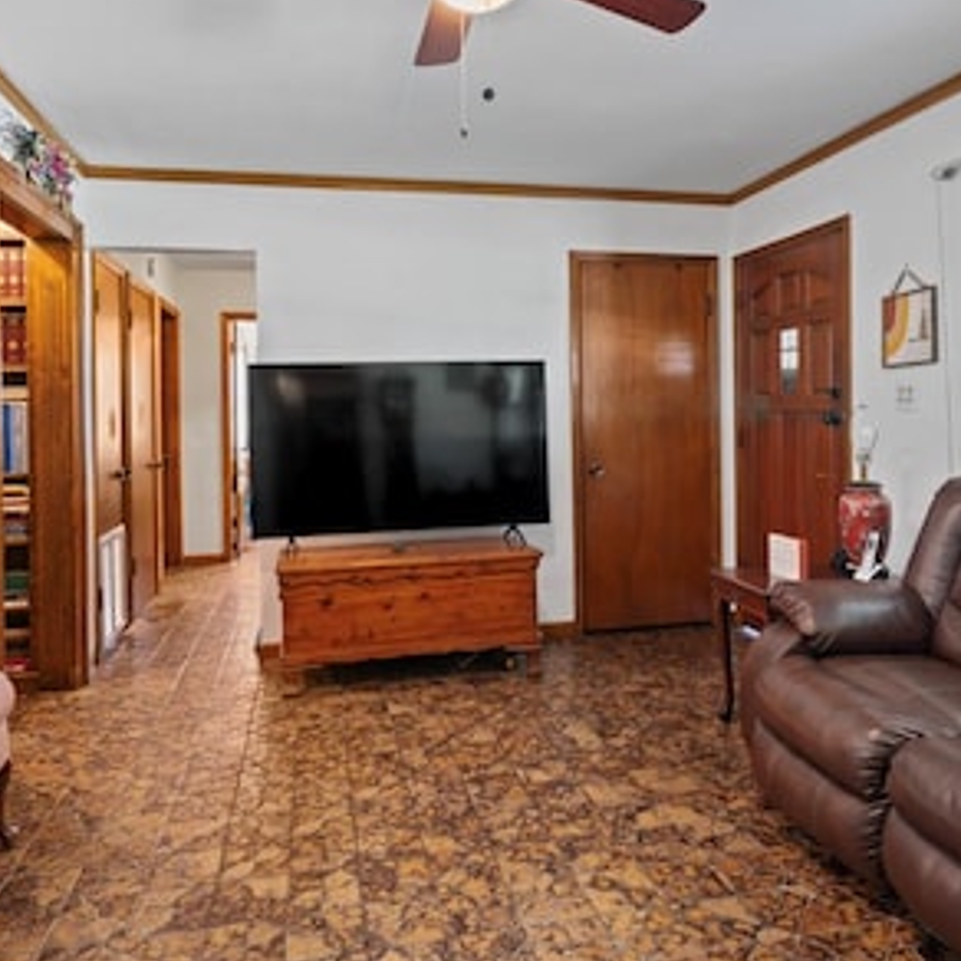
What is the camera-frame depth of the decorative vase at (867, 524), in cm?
306.6
